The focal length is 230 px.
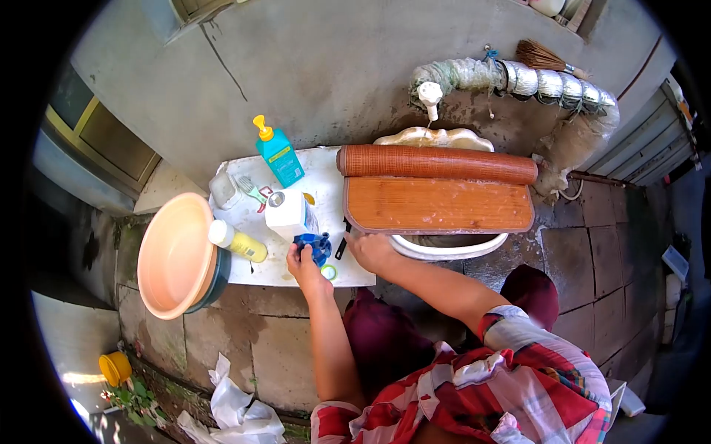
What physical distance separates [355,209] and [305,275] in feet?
0.803

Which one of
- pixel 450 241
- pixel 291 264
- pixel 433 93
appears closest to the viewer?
pixel 433 93

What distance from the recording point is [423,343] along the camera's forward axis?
467mm

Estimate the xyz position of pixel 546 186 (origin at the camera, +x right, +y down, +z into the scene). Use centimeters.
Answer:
(72.0, -17.1, 73.4)

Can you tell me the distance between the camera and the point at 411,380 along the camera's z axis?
1.005 ft

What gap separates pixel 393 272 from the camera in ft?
1.433

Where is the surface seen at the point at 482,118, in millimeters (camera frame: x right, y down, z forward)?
(339, -339, 590)

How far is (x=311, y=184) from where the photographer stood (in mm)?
678

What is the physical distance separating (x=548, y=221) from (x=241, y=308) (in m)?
1.735

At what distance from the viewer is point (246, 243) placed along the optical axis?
0.495 metres

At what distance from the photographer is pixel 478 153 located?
563 millimetres

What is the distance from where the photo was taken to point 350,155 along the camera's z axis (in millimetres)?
563

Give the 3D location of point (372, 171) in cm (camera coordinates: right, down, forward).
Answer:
(-0.3, -14.5, 57.9)

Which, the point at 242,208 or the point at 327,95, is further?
the point at 242,208

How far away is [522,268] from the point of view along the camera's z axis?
0.575 metres

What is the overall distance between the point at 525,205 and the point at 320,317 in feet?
2.187

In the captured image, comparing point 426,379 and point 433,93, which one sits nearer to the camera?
point 426,379

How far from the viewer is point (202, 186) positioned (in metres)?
0.839

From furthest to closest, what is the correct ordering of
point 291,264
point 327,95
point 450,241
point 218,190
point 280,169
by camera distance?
point 450,241 > point 218,190 > point 280,169 > point 327,95 > point 291,264

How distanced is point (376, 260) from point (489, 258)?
76.5cm

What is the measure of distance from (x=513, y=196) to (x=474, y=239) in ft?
0.816

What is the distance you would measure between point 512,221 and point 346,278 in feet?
1.656

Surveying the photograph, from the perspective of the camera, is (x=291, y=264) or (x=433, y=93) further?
(x=291, y=264)
